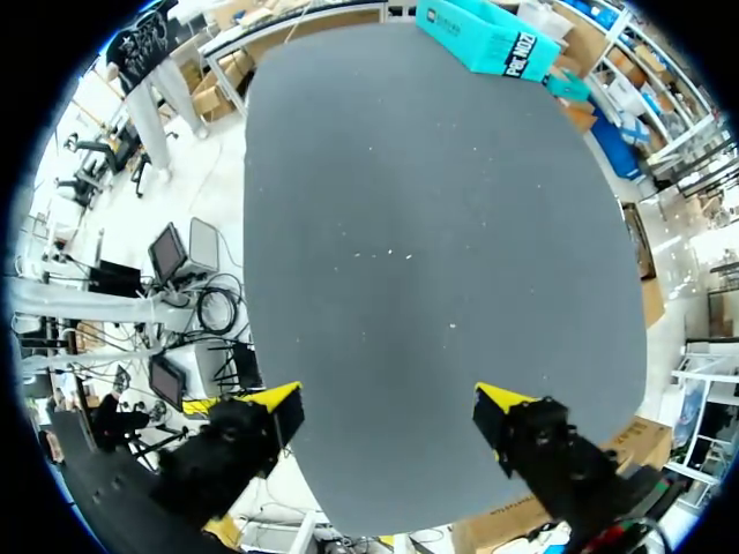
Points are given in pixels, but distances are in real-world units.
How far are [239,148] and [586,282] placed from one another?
1.77 metres

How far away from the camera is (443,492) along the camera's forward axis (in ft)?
0.84

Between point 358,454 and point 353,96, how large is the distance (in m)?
0.56

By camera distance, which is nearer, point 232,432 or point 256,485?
point 232,432

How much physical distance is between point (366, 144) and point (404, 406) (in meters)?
0.36

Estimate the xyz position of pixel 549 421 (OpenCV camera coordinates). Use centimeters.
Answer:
(5.7, 4.4, 6.1)

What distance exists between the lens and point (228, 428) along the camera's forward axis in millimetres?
61

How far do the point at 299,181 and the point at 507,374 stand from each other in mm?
384

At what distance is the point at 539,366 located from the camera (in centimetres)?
27.3

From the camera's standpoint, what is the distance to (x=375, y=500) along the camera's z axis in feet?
0.84

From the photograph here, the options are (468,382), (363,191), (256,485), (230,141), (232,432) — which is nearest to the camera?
(232,432)

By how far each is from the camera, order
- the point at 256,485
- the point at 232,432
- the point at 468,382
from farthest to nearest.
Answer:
1. the point at 256,485
2. the point at 468,382
3. the point at 232,432

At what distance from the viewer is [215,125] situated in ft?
3.96

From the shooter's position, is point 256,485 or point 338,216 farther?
point 256,485

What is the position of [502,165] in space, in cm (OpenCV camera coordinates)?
(18.1, -19.8, 30.1)

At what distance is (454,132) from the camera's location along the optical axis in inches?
12.12

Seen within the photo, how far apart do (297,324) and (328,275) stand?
2.83 inches

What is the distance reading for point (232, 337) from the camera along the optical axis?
3.049 ft

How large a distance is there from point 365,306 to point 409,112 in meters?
0.32

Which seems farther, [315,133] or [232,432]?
[315,133]

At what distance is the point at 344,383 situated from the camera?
0.897ft

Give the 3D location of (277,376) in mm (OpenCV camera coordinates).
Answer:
(-136, 104, 275)

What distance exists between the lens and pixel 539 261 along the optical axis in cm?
28.6
